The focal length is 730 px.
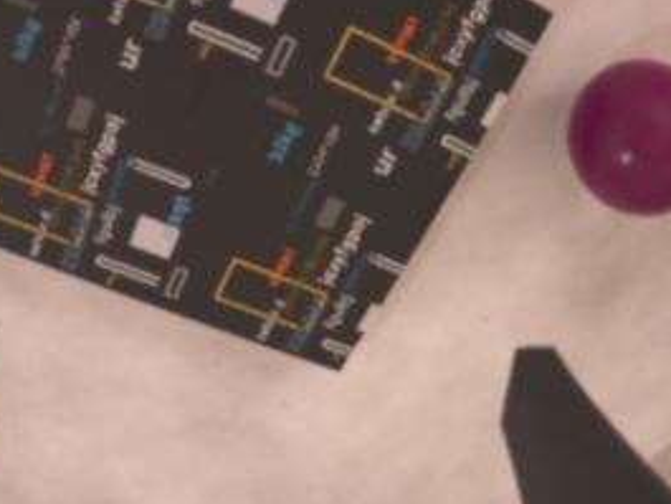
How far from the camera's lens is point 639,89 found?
221mm

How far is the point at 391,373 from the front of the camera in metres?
0.321

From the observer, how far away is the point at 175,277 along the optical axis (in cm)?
26.9

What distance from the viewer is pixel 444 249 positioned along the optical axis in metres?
0.292

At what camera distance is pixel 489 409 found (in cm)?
33.8

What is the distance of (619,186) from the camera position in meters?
0.231

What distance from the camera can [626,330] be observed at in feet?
1.059

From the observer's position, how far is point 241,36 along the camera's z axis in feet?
0.748

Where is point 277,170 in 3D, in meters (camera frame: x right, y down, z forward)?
(-0.020, -0.028, 0.252)
